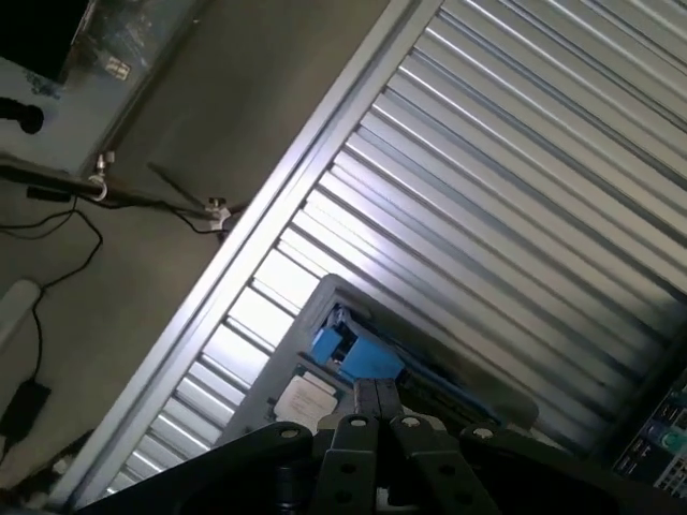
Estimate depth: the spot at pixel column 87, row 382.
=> 120.4 cm
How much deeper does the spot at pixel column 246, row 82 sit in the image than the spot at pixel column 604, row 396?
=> 82.2 cm
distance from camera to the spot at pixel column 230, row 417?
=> 36.1 cm
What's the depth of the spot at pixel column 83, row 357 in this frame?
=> 120.3 cm
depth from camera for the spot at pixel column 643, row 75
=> 35.4 cm
